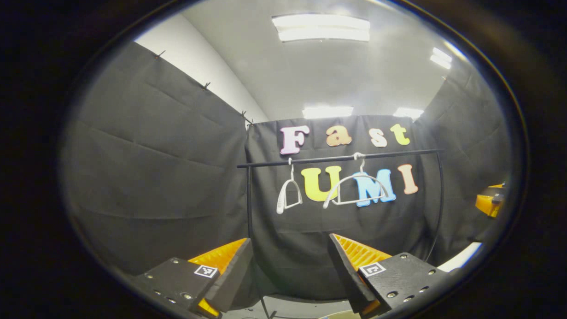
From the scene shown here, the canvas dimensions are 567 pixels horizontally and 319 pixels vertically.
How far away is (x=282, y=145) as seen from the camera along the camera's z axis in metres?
1.442

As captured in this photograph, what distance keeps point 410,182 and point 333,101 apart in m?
2.286

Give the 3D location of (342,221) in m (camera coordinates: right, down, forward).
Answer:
(0.440, 0.520, 0.941)

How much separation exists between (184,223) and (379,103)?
11.416ft

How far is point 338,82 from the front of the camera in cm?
206.3

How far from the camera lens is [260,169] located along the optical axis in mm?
1362

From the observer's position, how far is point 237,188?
1235 millimetres

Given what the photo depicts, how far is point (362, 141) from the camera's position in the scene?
123.7 cm

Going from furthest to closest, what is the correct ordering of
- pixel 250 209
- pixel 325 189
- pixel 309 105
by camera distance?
pixel 309 105 > pixel 325 189 > pixel 250 209

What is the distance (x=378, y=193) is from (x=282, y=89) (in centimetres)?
241.7

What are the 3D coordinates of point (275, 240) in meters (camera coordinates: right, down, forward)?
(-0.070, 0.753, 1.043)

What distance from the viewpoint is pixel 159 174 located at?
60.1 centimetres

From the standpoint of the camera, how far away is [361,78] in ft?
6.049

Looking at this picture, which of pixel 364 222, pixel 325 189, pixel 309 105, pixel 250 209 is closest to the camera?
pixel 250 209

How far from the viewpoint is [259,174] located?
1.343 meters

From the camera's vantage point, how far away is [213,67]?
140.1 centimetres

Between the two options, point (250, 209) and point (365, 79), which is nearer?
point (250, 209)

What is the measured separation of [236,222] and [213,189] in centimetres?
38.2

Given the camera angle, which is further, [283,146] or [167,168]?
[283,146]

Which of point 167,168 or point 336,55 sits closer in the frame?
point 167,168

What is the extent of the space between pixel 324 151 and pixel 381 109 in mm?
2347

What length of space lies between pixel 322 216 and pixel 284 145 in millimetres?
812

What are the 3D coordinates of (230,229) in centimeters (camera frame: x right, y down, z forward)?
(-42.8, 63.7, 100.6)
